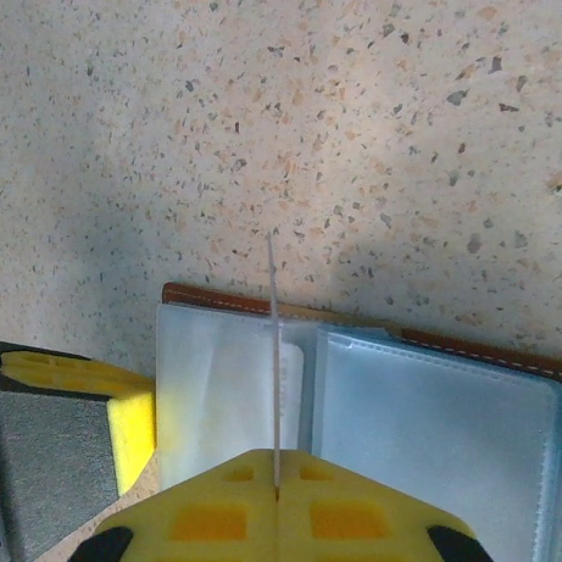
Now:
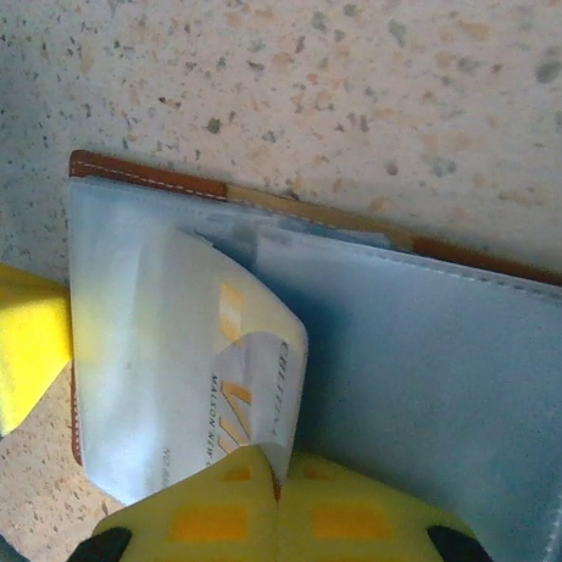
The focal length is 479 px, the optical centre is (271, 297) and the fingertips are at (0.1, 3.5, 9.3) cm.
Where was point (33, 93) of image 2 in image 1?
[138, 242]
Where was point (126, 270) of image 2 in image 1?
[200, 369]
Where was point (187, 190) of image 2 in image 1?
[250, 309]
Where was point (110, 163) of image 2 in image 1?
[194, 292]
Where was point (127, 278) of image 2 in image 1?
[201, 375]
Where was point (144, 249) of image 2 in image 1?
[215, 353]
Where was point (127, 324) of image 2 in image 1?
[200, 410]
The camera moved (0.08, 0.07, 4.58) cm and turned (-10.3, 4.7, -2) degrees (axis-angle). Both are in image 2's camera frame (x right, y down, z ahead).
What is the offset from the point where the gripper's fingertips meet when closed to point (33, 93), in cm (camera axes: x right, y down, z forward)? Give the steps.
Match in image 1: (138, 242)
Lens distortion: small
With the camera's turn undone = (138, 242) rotated by (10.3, -4.7, 2) degrees = (92, 143)
Disparity in x = 92 - 33 = 59 px
Pixels from centre = 92 - 271 = -179 px
Depth = (focal length * move right - pixels from centre * move ahead) / disparity = (479 * 0.08 - (-179) * 4.58) / 59 = (38.32 - (-819.82)) / 59 = 858.14 / 59 = 14.5 cm
Right of the camera: about -7.3 cm
Down from the camera: about -6.3 cm
From the fingertips = (right, down, depth) - fingertips = (-7.3, -6.3, 14.5) - (0.1, 3.5, 9.3) = (-7.4, -9.8, 5.2) cm
Would closing now pinch that exact spot? no
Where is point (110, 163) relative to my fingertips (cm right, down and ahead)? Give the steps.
Match in image 1: (194, 292)
Lens distortion: small
With the camera's turn undone = (194, 292) rotated by (10.3, -4.7, 2) degrees = (153, 200)
Disparity in x = 153 - 110 = 43 px
Pixels from centre = 153 - 271 = -118 px
Depth = (focal length * move right - pixels from centre * move ahead) / disparity = (479 * 0.08 - (-118) * 4.58) / 43 = (38.32 - (-540.44)) / 43 = 578.76 / 43 = 13.5 cm
Right of the camera = (x - centre x) * depth / focal length = (110 - 271) * 13.5 / 479 = -4.5 cm
Down from the camera = (y - centre y) * depth / focal length = (163 - 297) * 13.5 / 479 = -3.8 cm
From the fingertips = (right, down, depth) - fingertips = (-4.5, -3.8, 13.5) - (0.1, 3.5, 9.3) = (-4.6, -7.3, 4.2) cm
Would closing now pinch that exact spot? no
